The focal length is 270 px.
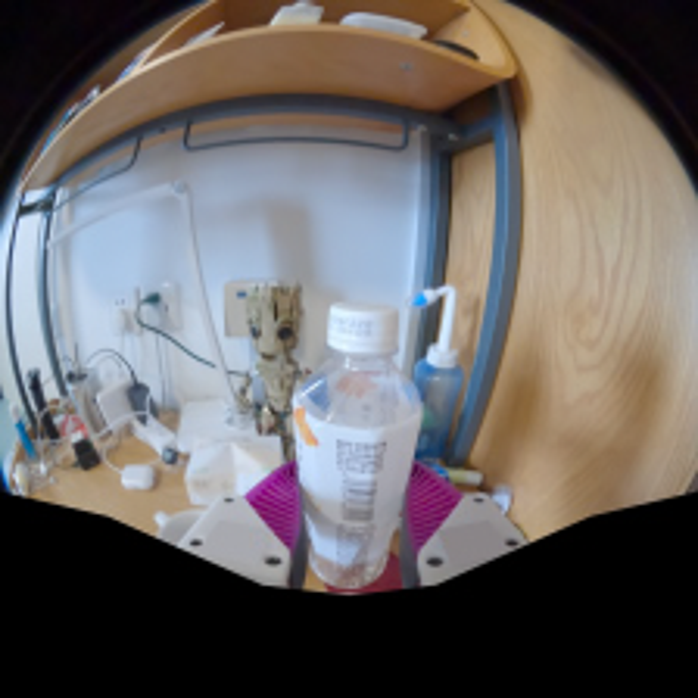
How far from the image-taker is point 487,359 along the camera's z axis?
291mm

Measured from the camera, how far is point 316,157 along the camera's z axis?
35.9cm

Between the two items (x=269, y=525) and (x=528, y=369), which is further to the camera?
(x=528, y=369)

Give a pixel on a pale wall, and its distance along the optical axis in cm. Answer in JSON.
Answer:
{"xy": [235, 222], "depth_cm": 37.1}

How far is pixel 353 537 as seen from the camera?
10.4cm

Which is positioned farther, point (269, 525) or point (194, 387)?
point (194, 387)

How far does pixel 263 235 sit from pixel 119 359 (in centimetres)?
36.7

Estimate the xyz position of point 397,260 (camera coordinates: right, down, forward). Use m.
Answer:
(0.080, -0.151, 0.449)

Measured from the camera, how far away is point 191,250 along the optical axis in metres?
0.31

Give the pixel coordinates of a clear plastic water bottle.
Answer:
(356,453)

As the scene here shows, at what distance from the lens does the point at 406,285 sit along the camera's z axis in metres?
0.47

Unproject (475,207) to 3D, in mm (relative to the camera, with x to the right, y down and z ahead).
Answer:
(180, -203, 326)

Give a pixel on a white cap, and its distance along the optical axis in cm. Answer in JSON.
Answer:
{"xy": [363, 325], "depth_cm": 9.2}

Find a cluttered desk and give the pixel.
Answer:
[126,475]

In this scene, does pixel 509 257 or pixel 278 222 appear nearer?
pixel 509 257

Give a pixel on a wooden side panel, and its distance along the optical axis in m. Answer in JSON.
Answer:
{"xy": [578, 282], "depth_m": 0.179}

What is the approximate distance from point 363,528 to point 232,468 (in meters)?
0.23

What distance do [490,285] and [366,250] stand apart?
0.23 m

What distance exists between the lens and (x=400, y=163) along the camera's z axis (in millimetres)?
387

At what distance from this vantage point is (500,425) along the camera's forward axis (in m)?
0.30

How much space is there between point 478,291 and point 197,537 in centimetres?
38.8

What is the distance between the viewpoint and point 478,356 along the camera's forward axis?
0.996 ft
